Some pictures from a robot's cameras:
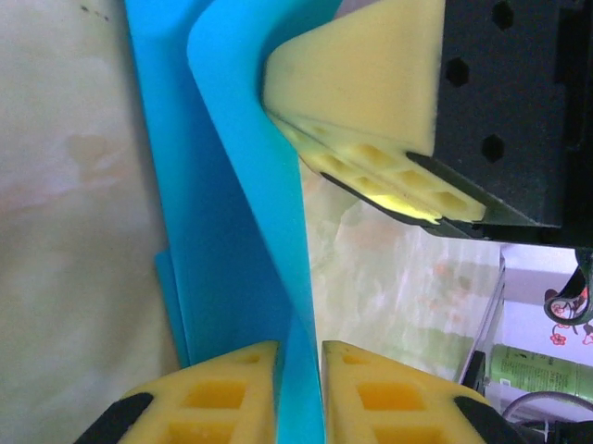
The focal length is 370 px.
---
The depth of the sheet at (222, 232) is 3.3 inches.
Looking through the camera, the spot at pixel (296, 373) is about 3.7 inches away.
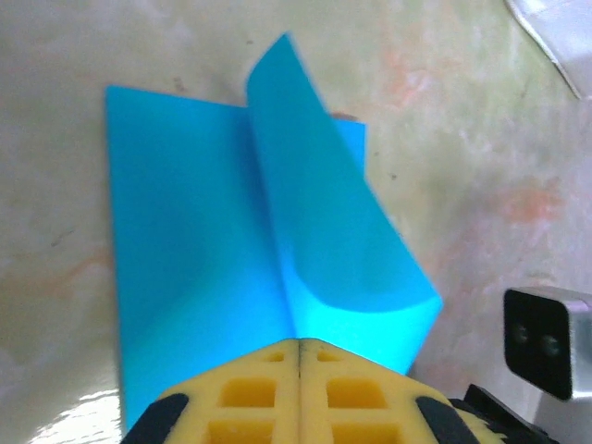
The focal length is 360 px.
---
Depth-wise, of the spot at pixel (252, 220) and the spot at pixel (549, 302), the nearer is the spot at pixel (252, 220).
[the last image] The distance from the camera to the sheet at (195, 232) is 4.3 inches.
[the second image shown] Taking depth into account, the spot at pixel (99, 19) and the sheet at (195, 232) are 2.4 inches apart.
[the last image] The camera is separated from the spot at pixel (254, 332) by 4.9 inches.
